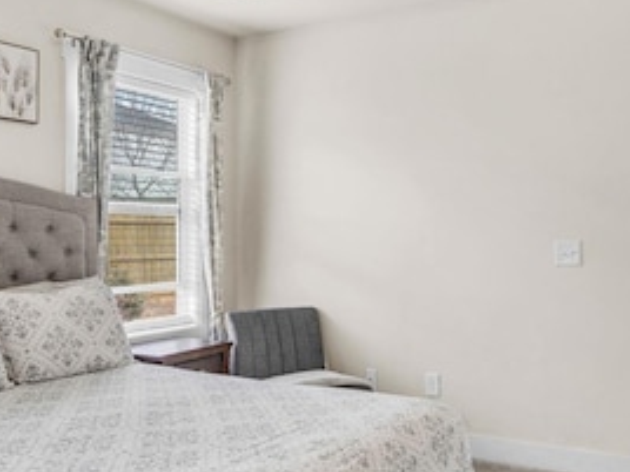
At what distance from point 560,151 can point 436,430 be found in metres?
1.88

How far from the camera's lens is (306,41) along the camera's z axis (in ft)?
14.4

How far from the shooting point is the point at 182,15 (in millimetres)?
4228

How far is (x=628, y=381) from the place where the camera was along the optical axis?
3326mm

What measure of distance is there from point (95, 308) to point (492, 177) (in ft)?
6.87

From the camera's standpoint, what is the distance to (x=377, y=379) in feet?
13.6

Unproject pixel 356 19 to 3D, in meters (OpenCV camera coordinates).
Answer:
(0.26, -1.28, 4.18)

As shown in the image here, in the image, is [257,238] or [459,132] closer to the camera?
[459,132]

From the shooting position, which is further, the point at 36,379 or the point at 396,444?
the point at 36,379

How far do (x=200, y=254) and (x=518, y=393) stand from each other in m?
2.05

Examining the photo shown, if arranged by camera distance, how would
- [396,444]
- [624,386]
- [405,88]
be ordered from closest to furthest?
[396,444] → [624,386] → [405,88]

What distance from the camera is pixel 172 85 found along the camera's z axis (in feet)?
14.0

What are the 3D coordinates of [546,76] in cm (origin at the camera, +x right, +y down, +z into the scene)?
(121, -83, 356)

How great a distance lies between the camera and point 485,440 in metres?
3.76

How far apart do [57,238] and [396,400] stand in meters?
1.93

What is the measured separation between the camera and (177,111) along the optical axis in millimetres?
4376

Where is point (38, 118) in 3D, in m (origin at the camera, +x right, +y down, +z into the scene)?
(-1.31, -0.56, 3.54)

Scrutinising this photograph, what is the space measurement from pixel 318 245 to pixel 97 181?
1.36 metres

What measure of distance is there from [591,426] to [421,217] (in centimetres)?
143

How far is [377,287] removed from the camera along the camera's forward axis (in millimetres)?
4163

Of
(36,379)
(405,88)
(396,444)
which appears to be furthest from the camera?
(405,88)

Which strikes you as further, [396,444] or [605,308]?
[605,308]

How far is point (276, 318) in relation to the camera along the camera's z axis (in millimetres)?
4063
